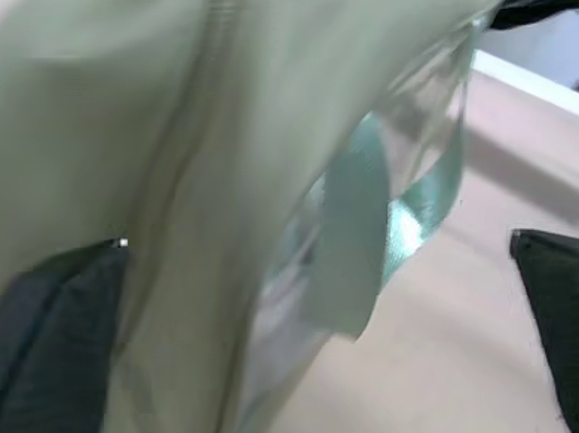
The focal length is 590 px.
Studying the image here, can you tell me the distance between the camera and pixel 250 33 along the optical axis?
0.338 feet

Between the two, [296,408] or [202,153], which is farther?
[296,408]

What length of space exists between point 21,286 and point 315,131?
5.2 cm

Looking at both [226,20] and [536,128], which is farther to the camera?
[536,128]

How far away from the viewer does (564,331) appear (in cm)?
8.7

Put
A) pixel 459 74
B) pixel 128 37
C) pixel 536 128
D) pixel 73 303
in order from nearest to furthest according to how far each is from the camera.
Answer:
pixel 73 303 → pixel 128 37 → pixel 459 74 → pixel 536 128

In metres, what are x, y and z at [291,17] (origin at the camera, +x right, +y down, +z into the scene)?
(0.000, -0.036, 0.107)

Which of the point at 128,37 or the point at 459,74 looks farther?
the point at 459,74

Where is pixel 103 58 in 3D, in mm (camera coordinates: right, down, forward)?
(-31, -26, 96)

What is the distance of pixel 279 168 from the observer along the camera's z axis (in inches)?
3.87

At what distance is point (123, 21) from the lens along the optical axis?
101 mm

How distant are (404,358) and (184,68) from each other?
0.211m

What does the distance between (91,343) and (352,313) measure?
0.103 meters

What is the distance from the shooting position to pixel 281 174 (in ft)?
0.322

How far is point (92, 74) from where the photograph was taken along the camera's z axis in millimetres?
96

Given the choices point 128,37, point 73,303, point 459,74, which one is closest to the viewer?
point 73,303

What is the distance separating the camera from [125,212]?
11.0 cm

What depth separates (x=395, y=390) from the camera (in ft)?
0.853

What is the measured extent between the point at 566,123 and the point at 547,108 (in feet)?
0.107

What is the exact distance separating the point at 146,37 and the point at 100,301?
46mm

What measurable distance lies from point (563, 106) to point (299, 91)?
679 mm

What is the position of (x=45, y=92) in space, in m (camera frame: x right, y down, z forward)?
(-0.041, -0.021, 0.096)

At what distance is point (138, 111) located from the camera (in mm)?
101
